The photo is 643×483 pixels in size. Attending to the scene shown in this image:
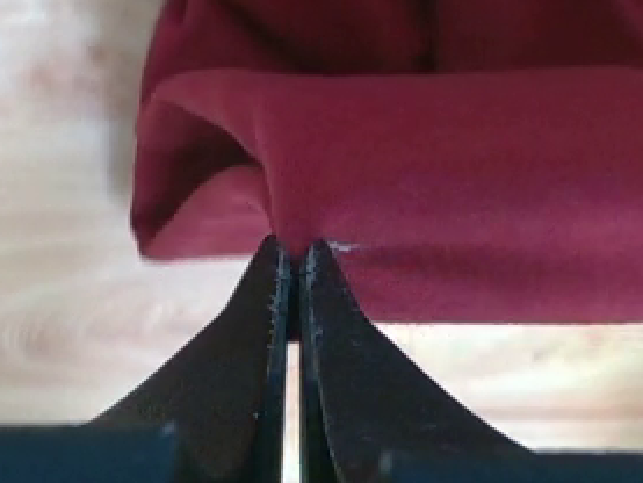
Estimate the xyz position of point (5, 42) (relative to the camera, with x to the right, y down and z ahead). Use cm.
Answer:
(-9.9, -6.2, 27.7)

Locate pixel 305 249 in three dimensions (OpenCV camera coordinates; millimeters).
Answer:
(-3, 1, 138)

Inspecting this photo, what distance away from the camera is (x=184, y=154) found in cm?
27.4

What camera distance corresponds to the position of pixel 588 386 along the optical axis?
44.1cm

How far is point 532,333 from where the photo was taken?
41.2 cm

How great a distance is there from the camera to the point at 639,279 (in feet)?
0.581

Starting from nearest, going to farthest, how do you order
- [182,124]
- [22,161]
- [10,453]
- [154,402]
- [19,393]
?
[10,453]
[154,402]
[182,124]
[22,161]
[19,393]

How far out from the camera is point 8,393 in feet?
1.149

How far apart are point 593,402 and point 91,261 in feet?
0.833

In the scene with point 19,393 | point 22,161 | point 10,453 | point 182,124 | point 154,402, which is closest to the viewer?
point 10,453

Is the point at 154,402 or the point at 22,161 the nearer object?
the point at 154,402

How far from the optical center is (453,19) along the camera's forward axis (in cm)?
29.1

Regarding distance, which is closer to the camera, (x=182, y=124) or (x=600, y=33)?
(x=182, y=124)

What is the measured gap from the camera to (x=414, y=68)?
29.7cm

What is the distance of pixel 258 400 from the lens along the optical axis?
0.275 ft

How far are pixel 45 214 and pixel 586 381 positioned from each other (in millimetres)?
264

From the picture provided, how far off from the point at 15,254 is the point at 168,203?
2.68 inches

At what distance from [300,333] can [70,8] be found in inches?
8.01

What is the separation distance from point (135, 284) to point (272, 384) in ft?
0.846

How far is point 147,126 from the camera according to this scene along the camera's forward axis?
0.273 metres

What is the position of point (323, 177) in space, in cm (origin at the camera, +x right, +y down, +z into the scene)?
(0.0, -1.1, 15.7)
